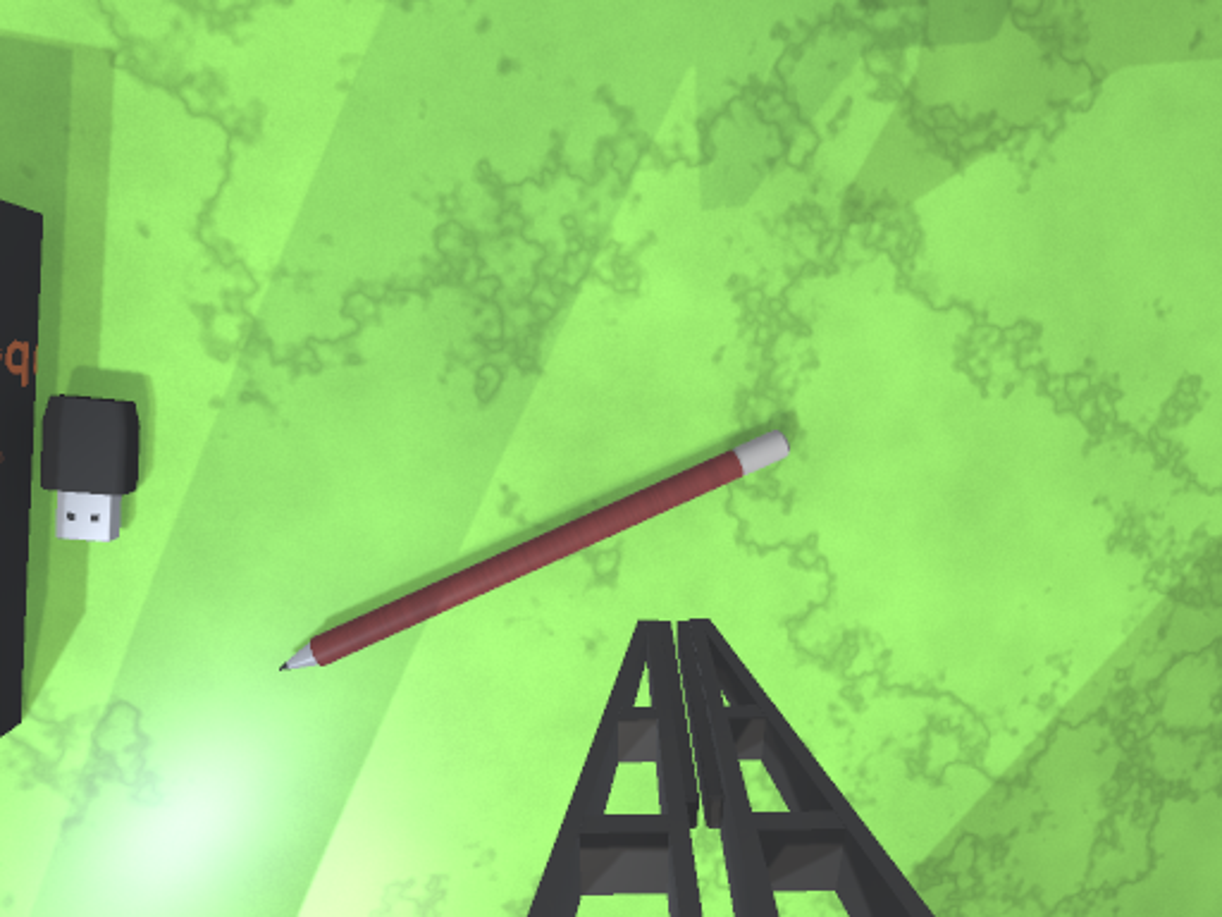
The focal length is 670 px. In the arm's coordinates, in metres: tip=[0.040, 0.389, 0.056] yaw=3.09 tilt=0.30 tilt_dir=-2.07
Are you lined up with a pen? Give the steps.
Pen: at (540, 552)
Where the gripper would land: (604, 521)
Error right in the image: about -0.018 m
Error up in the image: about -0.008 m
Image right, in the arm's axes = (cos(yaw), sin(yaw)) = (cos(3.09), sin(3.09)) = (-0.999, 0.052)
Image up, in the arm's axes = (-sin(yaw), cos(yaw)) = (-0.052, -0.999)
Move = error right * image right + error up * image up = -0.018 * (-0.999, 0.052) + (-0.008) * (-0.052, -0.999) = (0.018, 0.007) m
Goal = tip + move = (0.040, 0.389) + (0.018, 0.007) = (0.058, 0.396) m
Length of the move = sqrt(0.018^2 + 0.007^2) = 0.019 m
Lined up (within 0.02 m)? 0.019 < 0.02, so yes
